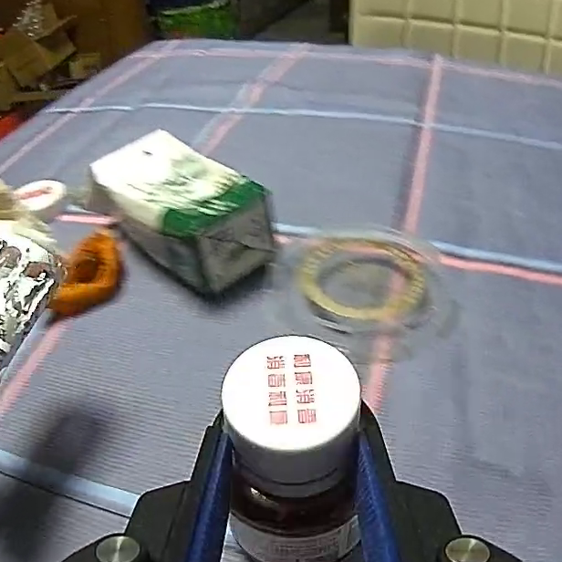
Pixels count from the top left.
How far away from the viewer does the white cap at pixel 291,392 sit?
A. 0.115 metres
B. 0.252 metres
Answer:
A.
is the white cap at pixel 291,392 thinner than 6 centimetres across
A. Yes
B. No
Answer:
A.
